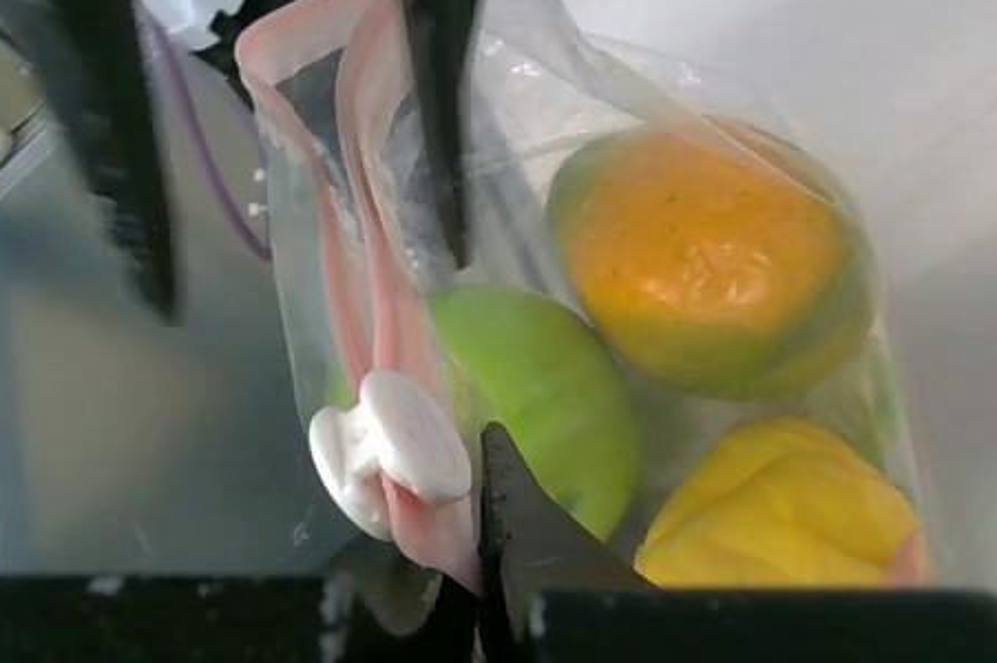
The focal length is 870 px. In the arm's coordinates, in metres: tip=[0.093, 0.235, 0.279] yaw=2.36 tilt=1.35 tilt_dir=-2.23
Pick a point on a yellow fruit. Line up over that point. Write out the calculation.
Yellow fruit: pixel (719, 268)
Going straight down, the gripper lands at: (647, 541)
Error right in the picture ≈ 0.031 m
Error up in the picture ≈ 0.061 m
Picture right, in the arm's axes = (cos(yaw), sin(yaw)) = (cos(2.36), sin(2.36)) = (-0.710, 0.704)
Picture up, in the arm's axes = (-sin(yaw), cos(yaw)) = (-0.704, -0.710)
Move = error right × picture right + error up × picture up = 0.031 × (-0.710, 0.704) + 0.061 × (-0.704, -0.710) = (-0.065, -0.021) m
Goal = tip + move = (0.093, 0.235) + (-0.065, -0.021) = (0.028, 0.214) m
Distance to move = √((-0.065)² + (-0.021)²) = 0.068 m
Lined up before moving (within 0.02 m)? 0.068 ≥ 0.02, so no
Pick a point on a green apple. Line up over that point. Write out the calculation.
Green apple: pixel (547, 379)
Going straight down, the gripper lands at: (647, 541)
Error right in the picture ≈ -0.017 m
Error up in the picture ≈ 0.041 m
Picture right, in the arm's axes = (cos(yaw), sin(yaw)) = (cos(2.36), sin(2.36)) = (-0.710, 0.704)
Picture up, in the arm's axes = (-sin(yaw), cos(yaw)) = (-0.704, -0.710)
Move = error right × picture right + error up × picture up = -0.017 × (-0.710, 0.704) + 0.041 × (-0.704, -0.710) = (-0.017, -0.041) m
Goal = tip + move = (0.093, 0.235) + (-0.017, -0.041) = (0.076, 0.194) m
Distance to move = √((-0.017)² + (-0.041)²) = 0.044 m
Lined up before moving (within 0.02 m)? 0.044 ≥ 0.02, so no
